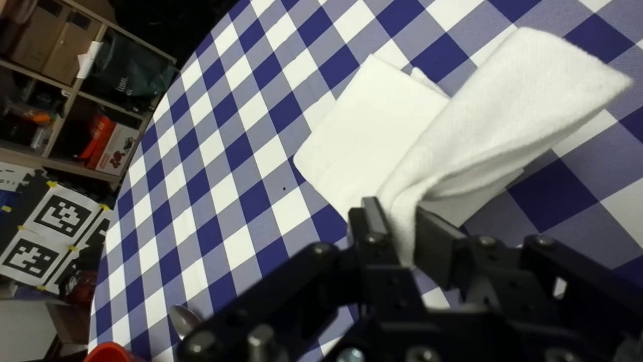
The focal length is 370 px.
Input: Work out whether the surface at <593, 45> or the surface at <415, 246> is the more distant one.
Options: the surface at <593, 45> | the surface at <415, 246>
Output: the surface at <593, 45>
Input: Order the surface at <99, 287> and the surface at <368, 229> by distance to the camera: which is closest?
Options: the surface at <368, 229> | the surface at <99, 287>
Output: the surface at <368, 229>
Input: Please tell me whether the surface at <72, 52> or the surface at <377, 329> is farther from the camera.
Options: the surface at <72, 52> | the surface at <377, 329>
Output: the surface at <72, 52>
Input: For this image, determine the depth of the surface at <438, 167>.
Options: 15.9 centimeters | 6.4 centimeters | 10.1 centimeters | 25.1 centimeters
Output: 15.9 centimeters
